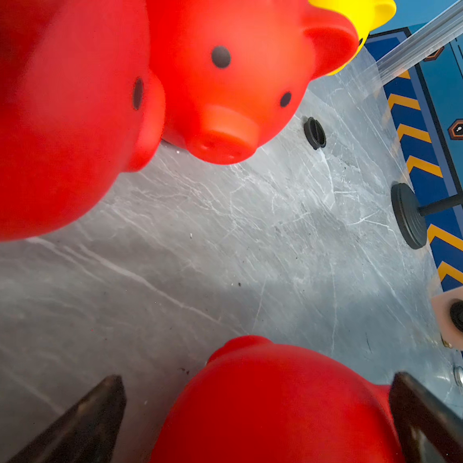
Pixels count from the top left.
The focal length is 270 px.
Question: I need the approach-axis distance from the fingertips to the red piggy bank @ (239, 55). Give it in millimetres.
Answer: 66 millimetres

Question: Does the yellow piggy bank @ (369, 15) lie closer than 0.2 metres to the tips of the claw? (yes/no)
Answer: no

